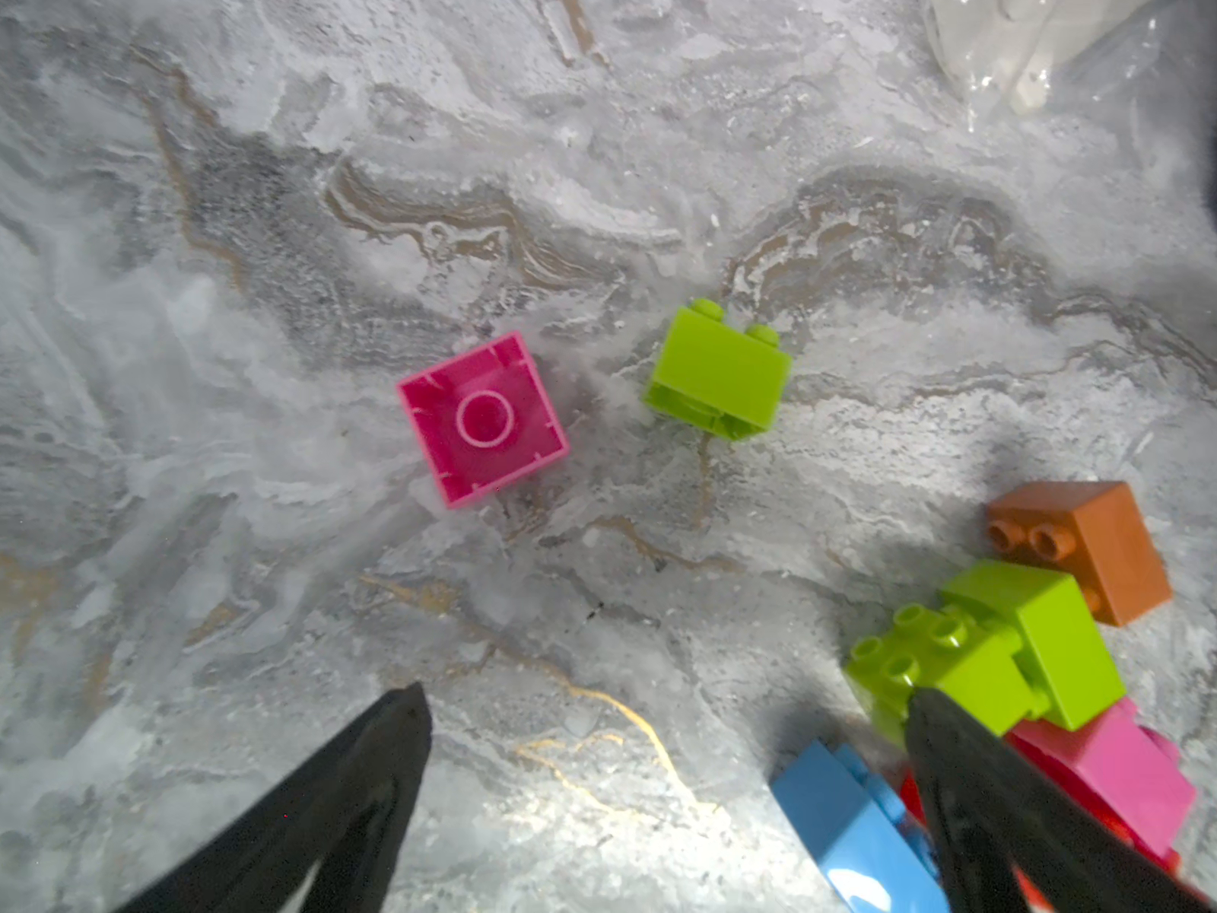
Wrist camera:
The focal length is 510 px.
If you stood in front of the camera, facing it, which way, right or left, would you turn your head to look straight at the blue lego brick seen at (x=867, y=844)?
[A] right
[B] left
[B]
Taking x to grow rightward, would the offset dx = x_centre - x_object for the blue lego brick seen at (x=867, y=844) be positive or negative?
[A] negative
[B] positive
[A]
